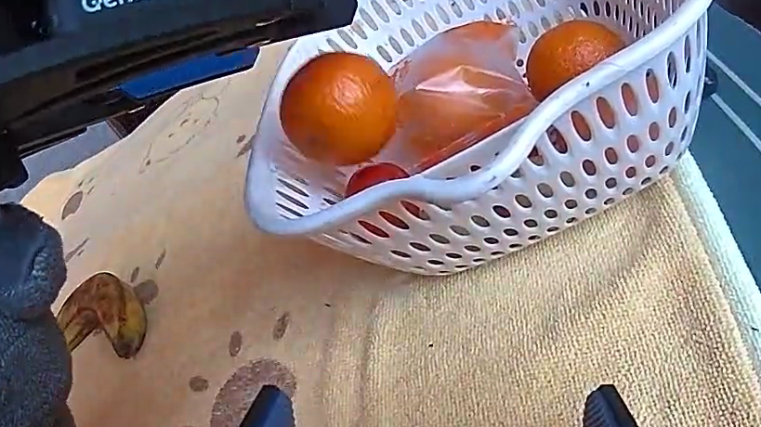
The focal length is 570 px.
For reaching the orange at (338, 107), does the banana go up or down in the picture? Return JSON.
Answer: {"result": "up"}
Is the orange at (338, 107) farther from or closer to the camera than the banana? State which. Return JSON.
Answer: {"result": "closer"}
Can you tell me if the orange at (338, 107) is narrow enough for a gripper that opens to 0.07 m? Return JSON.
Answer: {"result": true}
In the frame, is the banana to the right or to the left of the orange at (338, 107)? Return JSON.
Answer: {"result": "left"}
